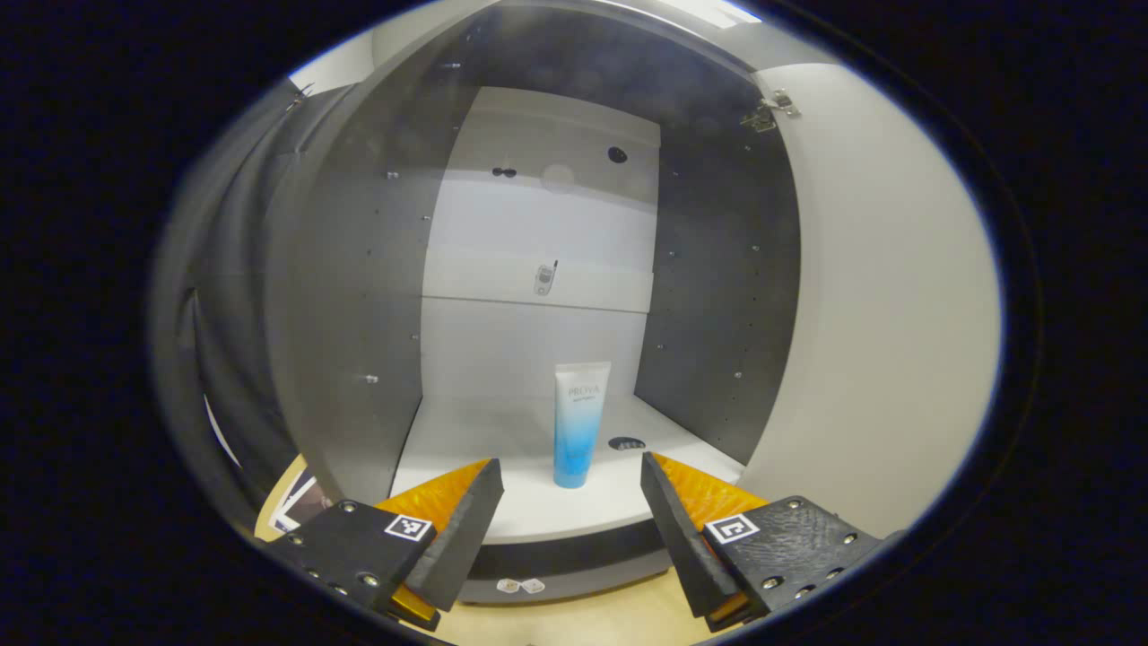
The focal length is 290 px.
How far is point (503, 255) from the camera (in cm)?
42.7
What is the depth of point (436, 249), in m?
0.390
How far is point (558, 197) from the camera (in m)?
0.442
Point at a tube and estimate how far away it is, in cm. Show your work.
Position in the image: (578, 423)
Opposite edges: (554, 424), (599, 425)
Span in pixels = sqrt((599 - 554)**2 + (425 - 424)**2) = 45 px
Actual span ~ 4.0 cm
Depth = focal length * actual span / span in pixels = 290 * 4.0 / 45 = 25.8 cm
